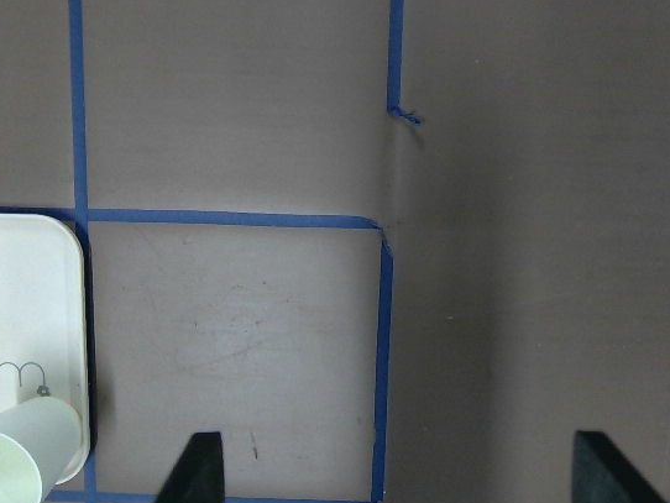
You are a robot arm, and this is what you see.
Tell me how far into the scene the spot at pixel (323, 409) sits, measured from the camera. 0.473 m
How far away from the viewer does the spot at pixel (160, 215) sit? 0.455 m
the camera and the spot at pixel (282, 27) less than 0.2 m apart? No
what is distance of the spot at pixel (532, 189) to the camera 0.436 m
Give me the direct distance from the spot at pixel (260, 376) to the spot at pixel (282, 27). 0.273 m
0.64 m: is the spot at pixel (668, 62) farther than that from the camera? No
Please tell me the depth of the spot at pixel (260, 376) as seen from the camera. 0.472 m
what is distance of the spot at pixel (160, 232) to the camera 0.457 m
